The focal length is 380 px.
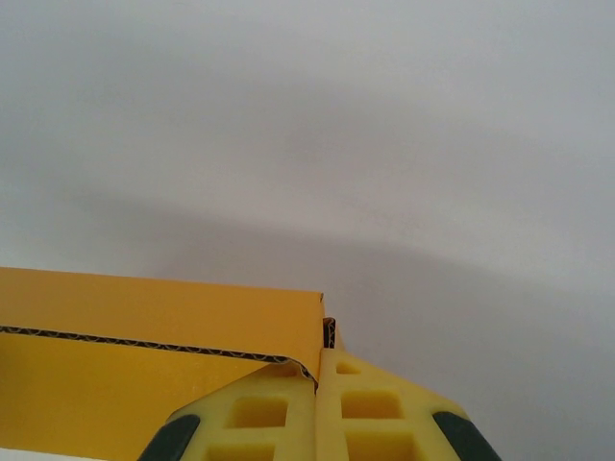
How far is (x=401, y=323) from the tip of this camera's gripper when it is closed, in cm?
12.0

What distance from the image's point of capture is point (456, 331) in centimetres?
19.7

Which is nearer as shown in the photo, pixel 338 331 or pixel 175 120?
pixel 338 331

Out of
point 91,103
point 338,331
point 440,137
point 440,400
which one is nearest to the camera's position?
point 440,400

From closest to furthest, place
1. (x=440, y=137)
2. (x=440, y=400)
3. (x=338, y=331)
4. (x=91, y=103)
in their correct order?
(x=440, y=400) → (x=338, y=331) → (x=440, y=137) → (x=91, y=103)

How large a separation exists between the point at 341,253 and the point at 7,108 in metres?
0.305

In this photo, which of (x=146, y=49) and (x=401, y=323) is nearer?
(x=401, y=323)

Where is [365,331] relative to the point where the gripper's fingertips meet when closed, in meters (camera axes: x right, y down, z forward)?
(0.029, 0.019, 0.109)

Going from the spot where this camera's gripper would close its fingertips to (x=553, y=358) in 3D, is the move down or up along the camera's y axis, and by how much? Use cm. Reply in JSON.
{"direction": "down", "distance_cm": 2.9}

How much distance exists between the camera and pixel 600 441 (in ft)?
0.559

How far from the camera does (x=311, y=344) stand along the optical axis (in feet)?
0.268

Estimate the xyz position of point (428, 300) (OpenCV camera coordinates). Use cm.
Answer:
(6.5, 3.9, 20.6)

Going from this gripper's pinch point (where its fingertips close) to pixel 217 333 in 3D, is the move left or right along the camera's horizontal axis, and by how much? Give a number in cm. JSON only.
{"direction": "left", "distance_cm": 2.2}

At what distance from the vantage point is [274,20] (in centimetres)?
31.5

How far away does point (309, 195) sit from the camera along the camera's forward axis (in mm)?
241

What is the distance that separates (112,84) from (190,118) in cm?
8.4

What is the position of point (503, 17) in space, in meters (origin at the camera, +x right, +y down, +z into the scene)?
(0.150, -0.164, 0.287)

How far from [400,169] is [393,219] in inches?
1.43

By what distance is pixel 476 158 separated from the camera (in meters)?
0.238

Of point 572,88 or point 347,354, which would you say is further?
point 572,88

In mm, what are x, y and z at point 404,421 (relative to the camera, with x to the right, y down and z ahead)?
(16, 33, 64)

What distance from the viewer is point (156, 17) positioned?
0.336 m

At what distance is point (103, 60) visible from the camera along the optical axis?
1.048ft

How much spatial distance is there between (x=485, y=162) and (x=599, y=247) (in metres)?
0.078

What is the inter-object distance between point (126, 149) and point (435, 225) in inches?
8.81

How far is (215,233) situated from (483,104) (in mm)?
200

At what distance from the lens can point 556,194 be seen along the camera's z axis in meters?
0.222
